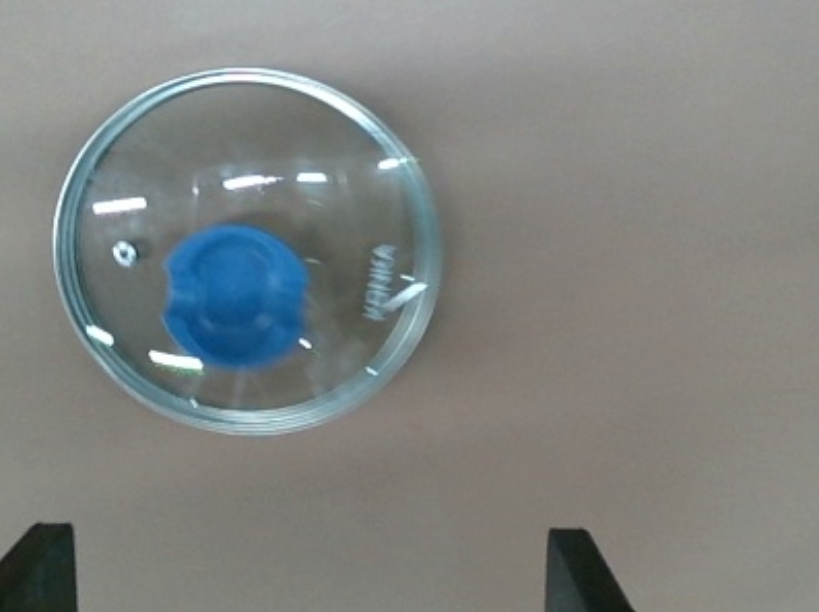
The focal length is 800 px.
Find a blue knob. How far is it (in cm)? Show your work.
Pixel: (232, 314)
Opposite edges: (232, 368), (238, 225)
Span in the image = sqrt((238 - 232)**2 + (368 - 225)**2) = 143 px
Physical span ~ 6.0 cm
Distance from the camera = focal length * physical span / span in the image = 800 * 6.0 / 143 = 33.6 cm
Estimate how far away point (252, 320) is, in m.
0.330
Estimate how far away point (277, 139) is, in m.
0.352
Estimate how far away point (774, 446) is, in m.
0.412
